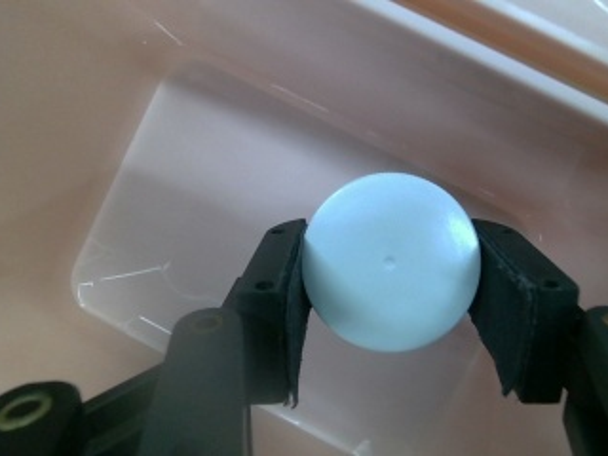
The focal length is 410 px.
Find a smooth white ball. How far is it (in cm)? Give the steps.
Location: (392, 247)
Edge pixels: (391, 173), (391, 350)
Size in pixels = 350 - 173 = 177 px
Physical size ≈ 4.0 cm
Depth = focal length × physical size / size in pixels = 410 × 4.0 / 177 = 9.3 cm
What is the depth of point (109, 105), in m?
0.192
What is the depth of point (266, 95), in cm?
20.4
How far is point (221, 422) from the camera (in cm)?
5.1
